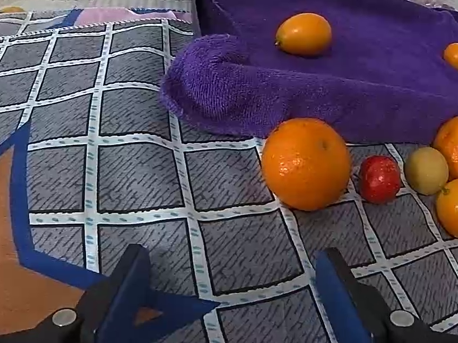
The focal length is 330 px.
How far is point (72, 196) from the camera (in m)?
0.125
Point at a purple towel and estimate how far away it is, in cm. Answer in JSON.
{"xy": [390, 96], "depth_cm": 16.4}
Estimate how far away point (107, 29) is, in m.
0.218
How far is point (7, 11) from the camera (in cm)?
22.1
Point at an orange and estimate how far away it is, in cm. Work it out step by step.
Position in the image: (306, 157)
Endpoints: (273, 130), (339, 196)
Size in the image = sqrt((339 - 273)**2 + (196 - 130)**2) = 93 px
Real size ~ 4.0 cm
Distance from the camera = focal length * real size / size in the image = 330 * 4.0 / 93 = 14.2 cm
